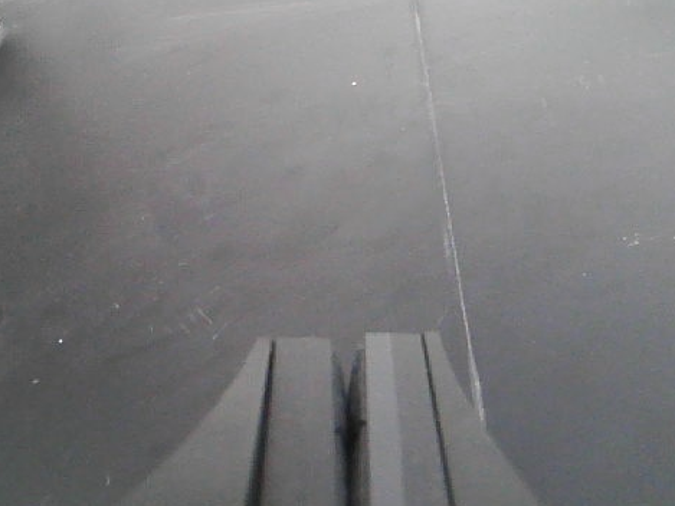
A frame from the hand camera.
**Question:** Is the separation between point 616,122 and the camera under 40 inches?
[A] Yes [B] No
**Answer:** [A]

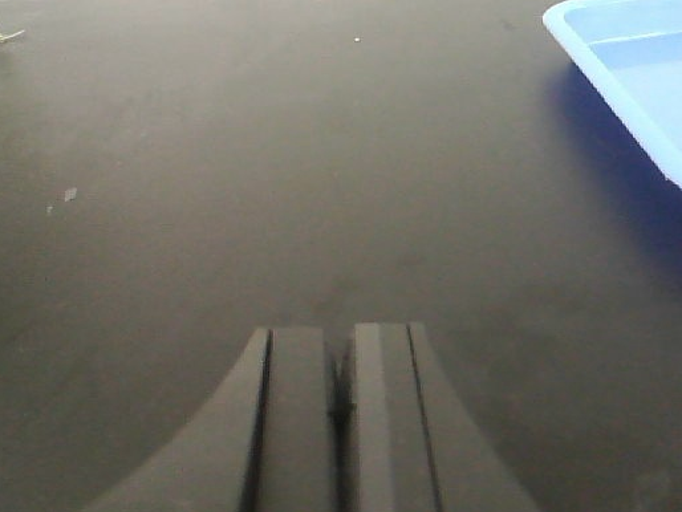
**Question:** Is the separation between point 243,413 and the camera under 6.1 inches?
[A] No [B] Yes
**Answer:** [B]

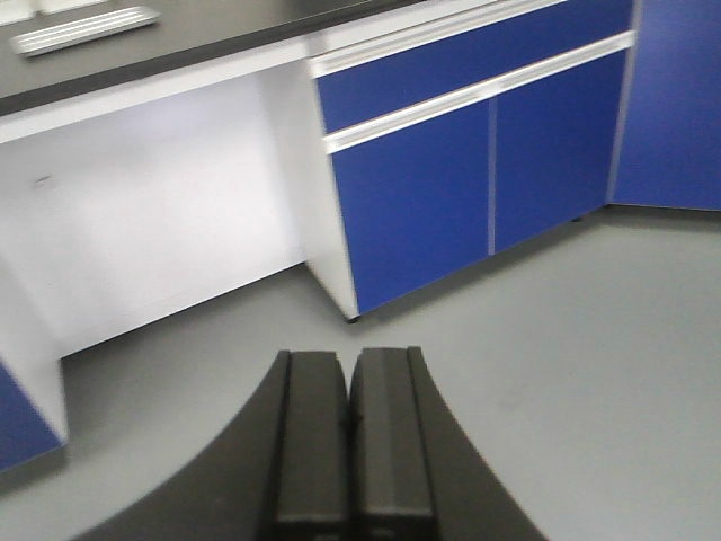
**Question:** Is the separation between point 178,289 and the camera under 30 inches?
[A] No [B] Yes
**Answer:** [A]

